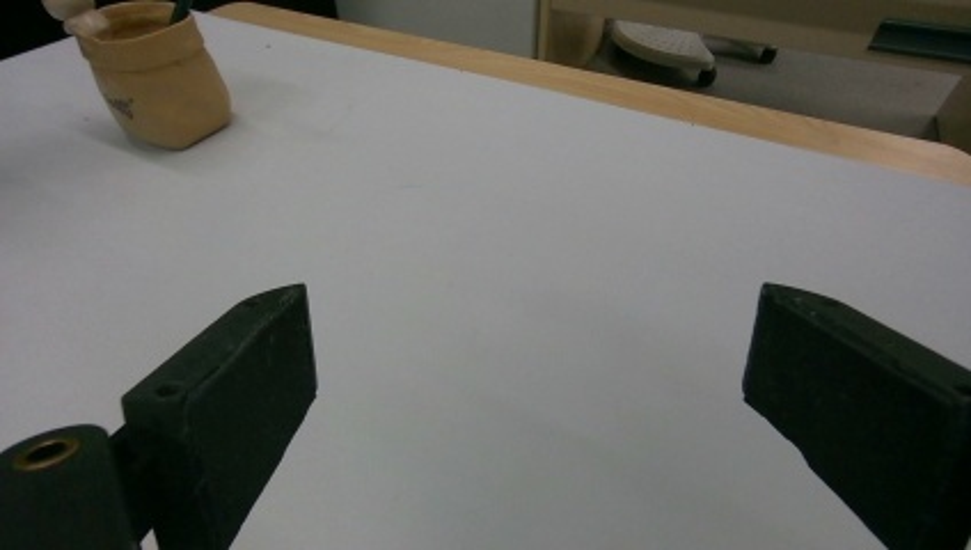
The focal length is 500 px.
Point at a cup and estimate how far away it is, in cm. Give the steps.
Position in the image: (152, 67)
Edges: (104, 96), (204, 49)
Span in the image = sqrt((204 - 104)^2 + (96 - 49)^2) = 110 px
Real span: about 7.1 cm
Depth = focal length * real span / span in the image = 500 * 7.1 / 110 = 32.3 cm
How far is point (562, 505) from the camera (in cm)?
18.1
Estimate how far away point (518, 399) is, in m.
0.212
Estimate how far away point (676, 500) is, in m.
0.181
